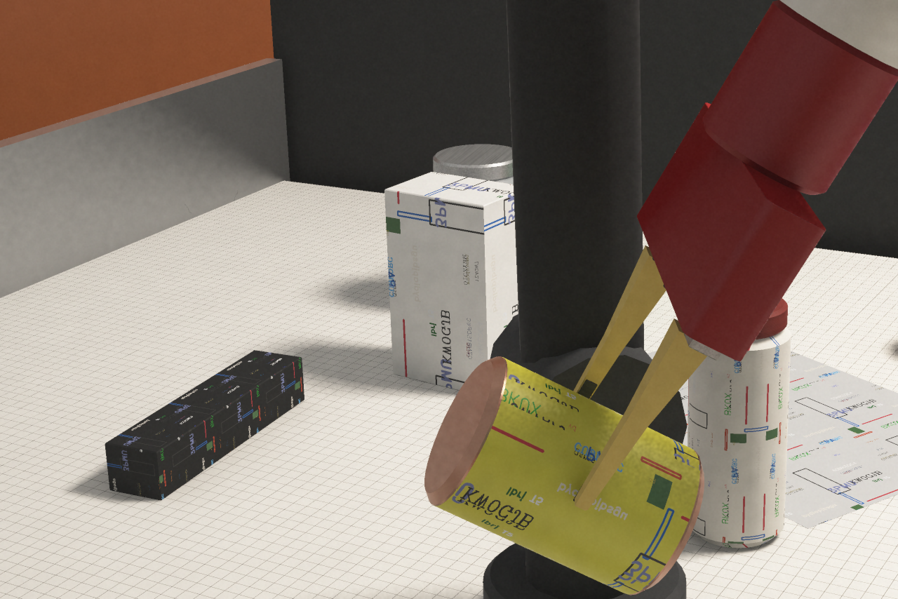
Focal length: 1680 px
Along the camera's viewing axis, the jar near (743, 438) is 1.003 meters out.
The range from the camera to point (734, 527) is 1.023 meters.
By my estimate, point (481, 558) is 1.032 meters from the camera.
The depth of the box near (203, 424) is 1.159 meters.
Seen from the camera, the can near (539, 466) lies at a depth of 0.734 meters.
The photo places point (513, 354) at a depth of 0.904 meters.
